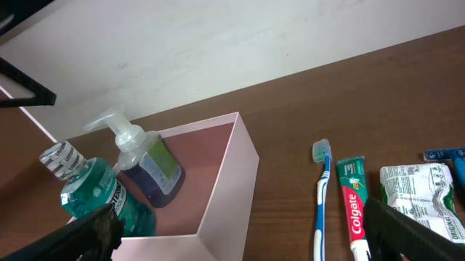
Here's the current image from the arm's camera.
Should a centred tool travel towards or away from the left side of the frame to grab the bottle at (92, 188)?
Towards.
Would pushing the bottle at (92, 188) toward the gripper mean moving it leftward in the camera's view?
No.
